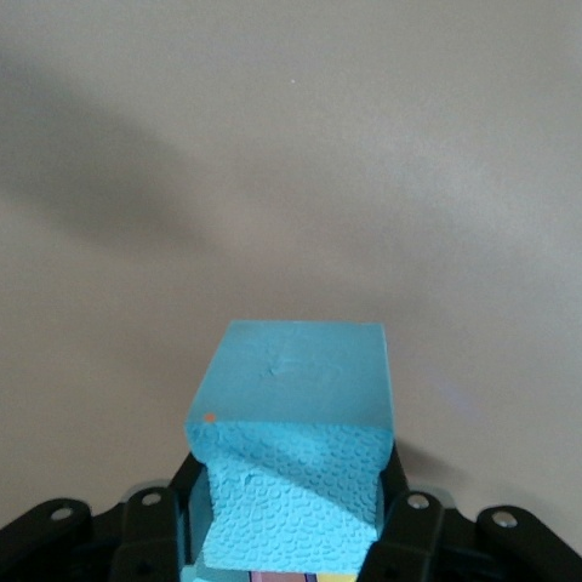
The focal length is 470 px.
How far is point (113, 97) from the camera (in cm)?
28.3
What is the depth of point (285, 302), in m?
0.368
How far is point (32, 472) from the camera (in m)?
0.392
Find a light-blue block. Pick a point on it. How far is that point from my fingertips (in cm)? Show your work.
Where the fingertips would meet: pixel (296, 473), depth ≈ 16.4 cm
Light-blue block: pixel (289, 427), depth ≈ 12.4 cm
Forward = object depth - fingertip depth = 12.4 - 16.4 = -4.0 cm
Right of the fingertips ≈ 0.1 cm
Down from the fingertips ≈ -2.8 cm
Straight-line distance = √(forward² + right² + down²) = √((-4.0)² + 0.1² + (-2.8)²) = 4.9 cm
